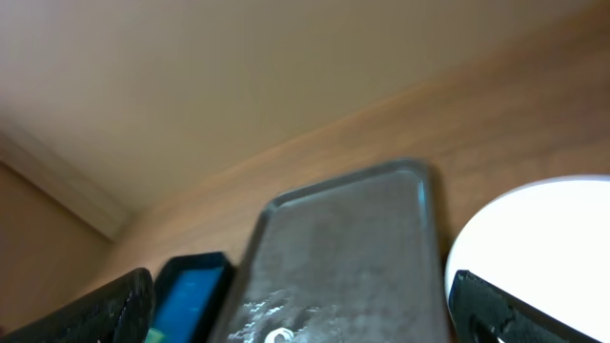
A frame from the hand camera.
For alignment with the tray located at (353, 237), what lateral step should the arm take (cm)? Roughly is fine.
About 7cm to the right, I think.
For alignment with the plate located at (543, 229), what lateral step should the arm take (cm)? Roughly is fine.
About 21cm to the right, I think.
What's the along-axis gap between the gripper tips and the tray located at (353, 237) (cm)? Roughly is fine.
Around 26cm to go.
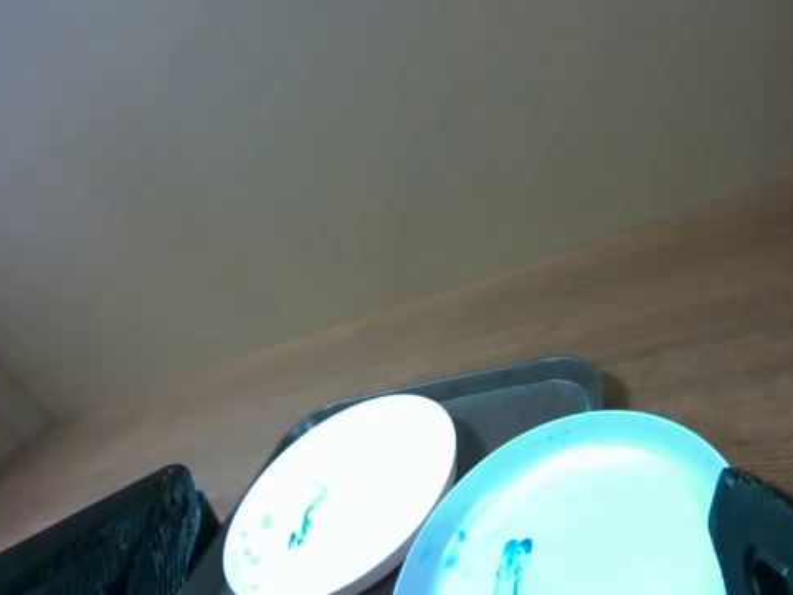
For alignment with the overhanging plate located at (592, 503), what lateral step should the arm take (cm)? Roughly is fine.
About 7cm to the right, I think.
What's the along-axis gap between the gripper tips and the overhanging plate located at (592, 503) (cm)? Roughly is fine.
Around 15cm to go.
